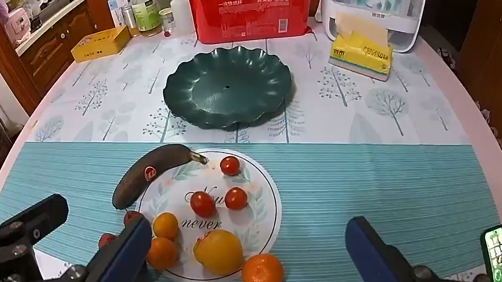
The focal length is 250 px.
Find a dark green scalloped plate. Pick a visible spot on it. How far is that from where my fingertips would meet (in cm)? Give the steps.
Where the fingertips would meet: pixel (250, 216), depth ≈ 12.9 cm
Dark green scalloped plate: pixel (223, 89), depth ≈ 47.2 cm
Forward = object depth - fingertip depth = 47.2 - 12.9 = 34.3 cm
Right of the fingertips ≈ -4.9 cm
Down from the fingertips ≈ -14.6 cm
Distance = √(forward² + right² + down²) = √(34.3² + (-4.9)² + (-14.6)²) = 37.6 cm
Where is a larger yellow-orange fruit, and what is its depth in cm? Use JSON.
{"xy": [218, 251], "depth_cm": 24.8}
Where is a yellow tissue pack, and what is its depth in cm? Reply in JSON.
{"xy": [361, 49], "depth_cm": 46.2}
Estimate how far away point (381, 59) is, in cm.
44.8
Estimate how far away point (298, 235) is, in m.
0.299
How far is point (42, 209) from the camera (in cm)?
10.2
